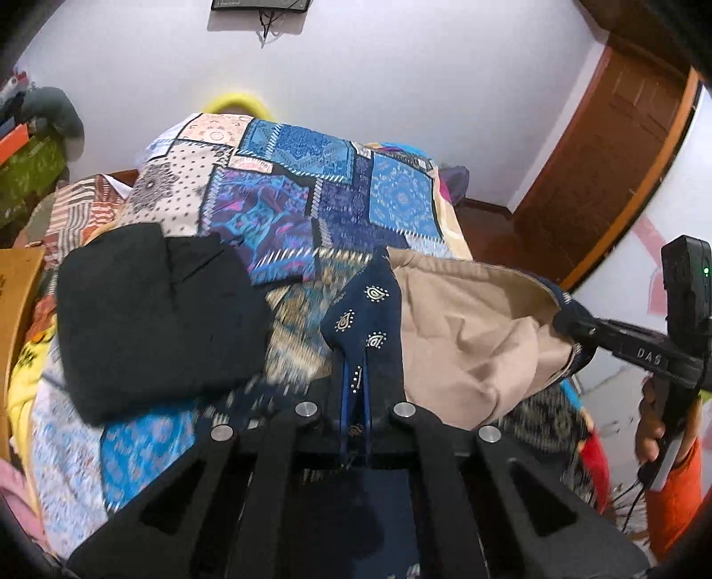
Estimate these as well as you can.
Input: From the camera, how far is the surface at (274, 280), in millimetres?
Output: 326 mm.
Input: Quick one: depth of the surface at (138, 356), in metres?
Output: 0.187 m.
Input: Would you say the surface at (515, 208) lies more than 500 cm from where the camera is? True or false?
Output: False.
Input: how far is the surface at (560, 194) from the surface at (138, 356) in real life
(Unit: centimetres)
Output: 231.1 cm.
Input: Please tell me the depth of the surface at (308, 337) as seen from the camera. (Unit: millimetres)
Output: 296 mm.
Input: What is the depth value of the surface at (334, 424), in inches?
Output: 3.0 in.
